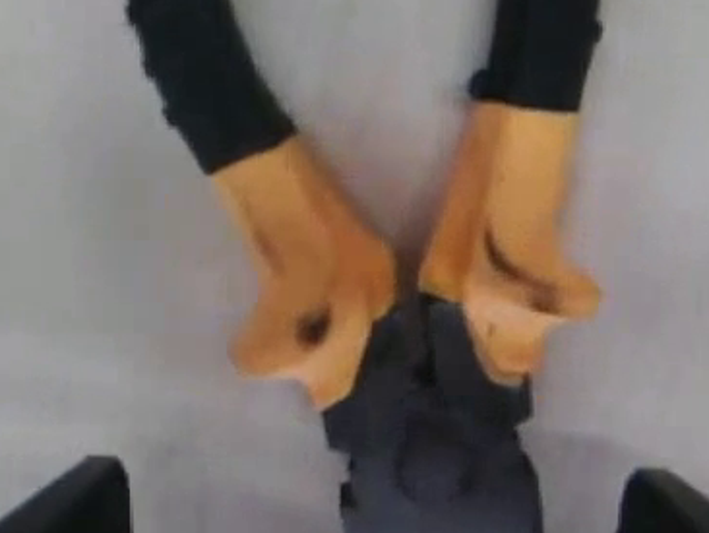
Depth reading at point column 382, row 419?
Roughly 0.117m.
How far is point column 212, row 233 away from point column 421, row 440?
Roughly 0.038m.
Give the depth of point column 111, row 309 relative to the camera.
Roughly 0.127m.
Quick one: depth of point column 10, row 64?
Roughly 0.118m.
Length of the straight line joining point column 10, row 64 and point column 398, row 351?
Roughly 0.059m.
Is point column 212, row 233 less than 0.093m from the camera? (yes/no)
No.
